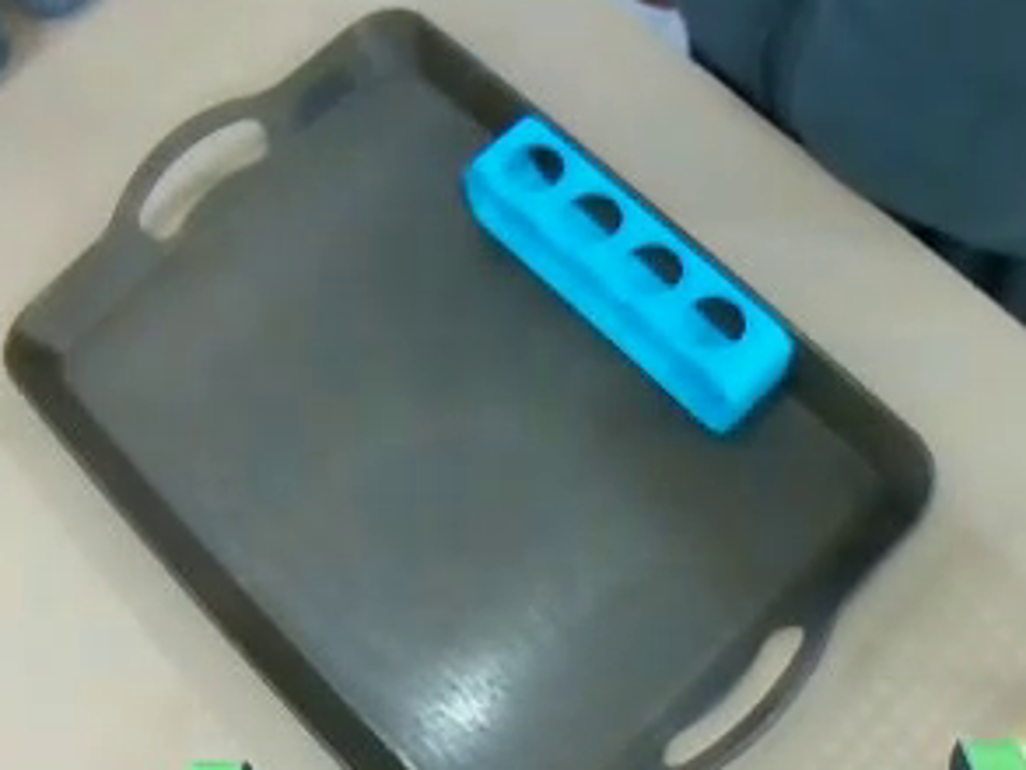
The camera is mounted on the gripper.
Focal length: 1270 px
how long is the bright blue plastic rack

17.7 cm.

